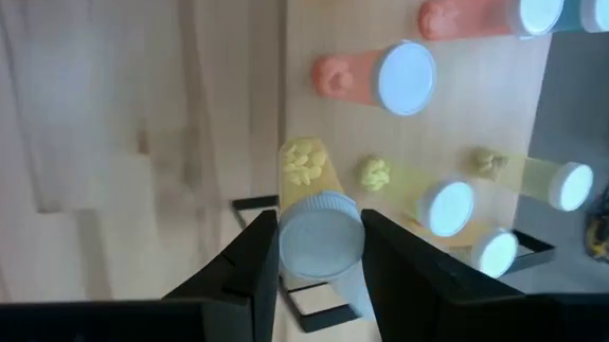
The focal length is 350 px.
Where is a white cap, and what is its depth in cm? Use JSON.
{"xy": [406, 77], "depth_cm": 12.6}
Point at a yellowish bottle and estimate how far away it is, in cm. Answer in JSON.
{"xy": [554, 182], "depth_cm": 18.7}
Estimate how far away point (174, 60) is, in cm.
28.3
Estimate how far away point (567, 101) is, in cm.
178.8
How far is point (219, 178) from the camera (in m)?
0.324
